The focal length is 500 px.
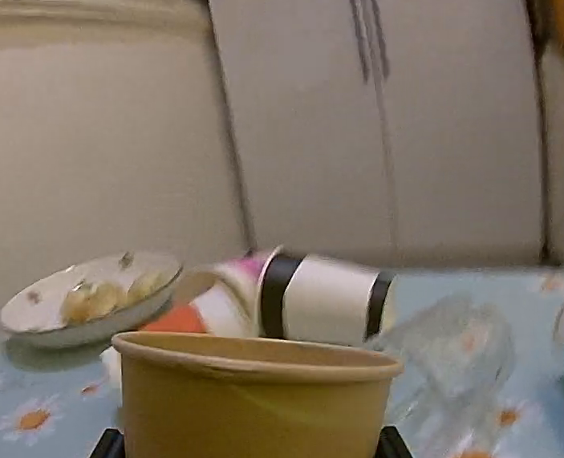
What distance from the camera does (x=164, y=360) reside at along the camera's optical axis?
0.287ft

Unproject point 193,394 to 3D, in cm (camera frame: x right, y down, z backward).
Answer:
(-1.6, 3.0, -8.6)

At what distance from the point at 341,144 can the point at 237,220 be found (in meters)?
0.460

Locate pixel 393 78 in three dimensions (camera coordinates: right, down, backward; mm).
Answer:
(355, -489, -1501)

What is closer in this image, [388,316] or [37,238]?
[388,316]

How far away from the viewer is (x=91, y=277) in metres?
0.579

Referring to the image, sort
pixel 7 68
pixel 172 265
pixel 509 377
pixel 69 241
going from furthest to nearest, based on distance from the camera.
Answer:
pixel 69 241 → pixel 7 68 → pixel 172 265 → pixel 509 377

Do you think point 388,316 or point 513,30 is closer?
point 388,316

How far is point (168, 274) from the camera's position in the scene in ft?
1.647

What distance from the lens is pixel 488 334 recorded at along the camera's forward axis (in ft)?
0.855

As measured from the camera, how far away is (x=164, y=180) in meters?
1.336

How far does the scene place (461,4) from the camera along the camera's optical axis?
1362 millimetres

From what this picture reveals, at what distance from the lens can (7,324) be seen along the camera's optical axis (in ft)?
1.441

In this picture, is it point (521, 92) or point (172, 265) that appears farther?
point (521, 92)

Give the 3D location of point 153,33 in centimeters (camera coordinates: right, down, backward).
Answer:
(-35.5, -58.0, -131.9)

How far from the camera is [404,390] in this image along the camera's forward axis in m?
0.301

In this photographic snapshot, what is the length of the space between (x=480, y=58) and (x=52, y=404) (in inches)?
58.81

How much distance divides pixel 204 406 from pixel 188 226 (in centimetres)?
139.0

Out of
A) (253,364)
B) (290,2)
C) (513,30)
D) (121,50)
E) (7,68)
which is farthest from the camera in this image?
(290,2)

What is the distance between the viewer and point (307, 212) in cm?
172.1

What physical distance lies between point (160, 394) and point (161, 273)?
0.434 metres

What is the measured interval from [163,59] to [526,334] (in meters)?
1.292

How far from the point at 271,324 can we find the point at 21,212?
2.268 ft
